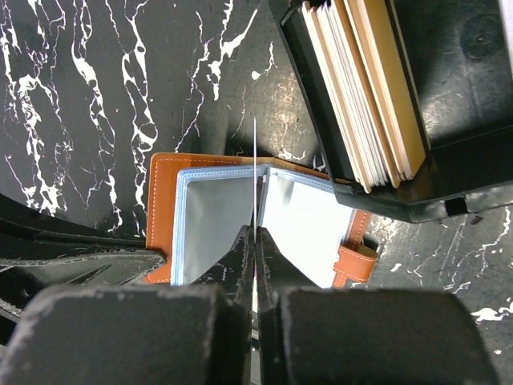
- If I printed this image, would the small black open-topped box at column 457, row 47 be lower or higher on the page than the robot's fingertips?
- In the image, the small black open-topped box at column 457, row 47 appears higher than the robot's fingertips.
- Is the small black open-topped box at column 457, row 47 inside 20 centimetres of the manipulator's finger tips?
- Yes.
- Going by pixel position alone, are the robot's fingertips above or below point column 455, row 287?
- The robot's fingertips appear above point column 455, row 287 in the photo.
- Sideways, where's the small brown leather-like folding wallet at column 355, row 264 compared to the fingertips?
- Around 0.06 metres right.
